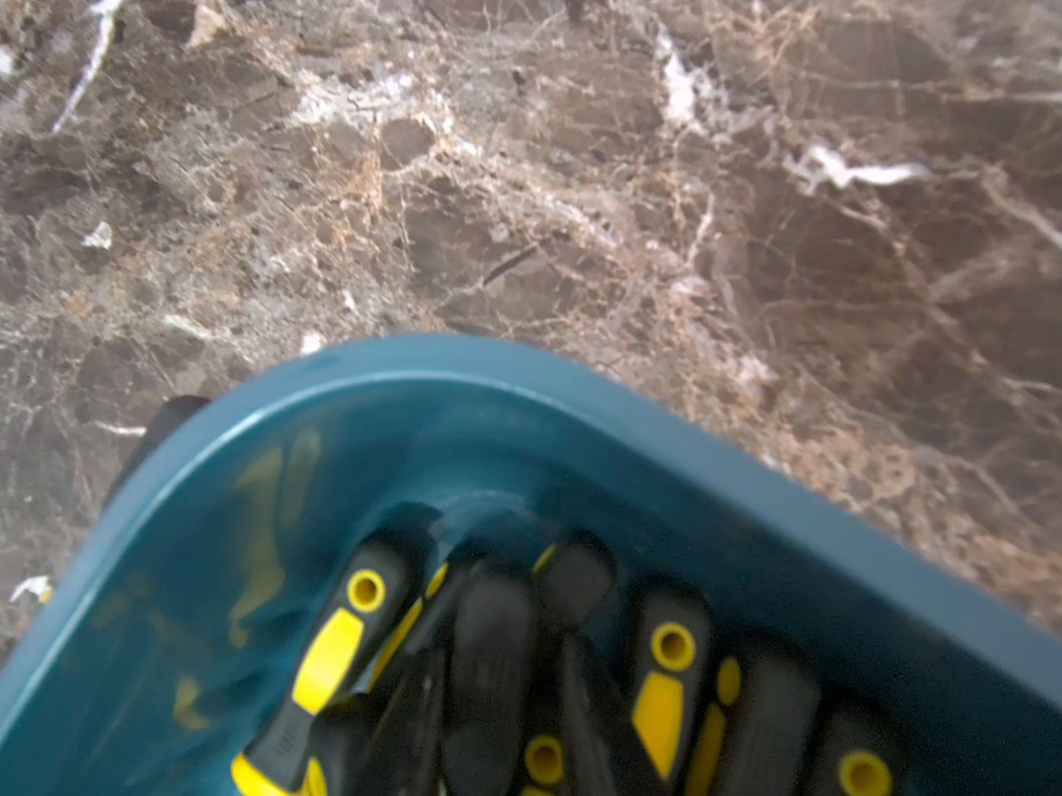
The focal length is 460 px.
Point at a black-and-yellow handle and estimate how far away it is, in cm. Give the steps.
Position in the image: (671, 619)
Endpoints: (629, 680), (701, 685)
Size in the image = sqrt((701 - 629)^2 + (685 - 680)^2) = 72 px
Actual size: about 1.4 cm
Depth = focal length * actual size / size in the image = 460 * 1.4 / 72 = 8.9 cm
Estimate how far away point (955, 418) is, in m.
0.107
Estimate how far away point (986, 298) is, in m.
0.110
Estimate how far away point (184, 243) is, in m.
0.143
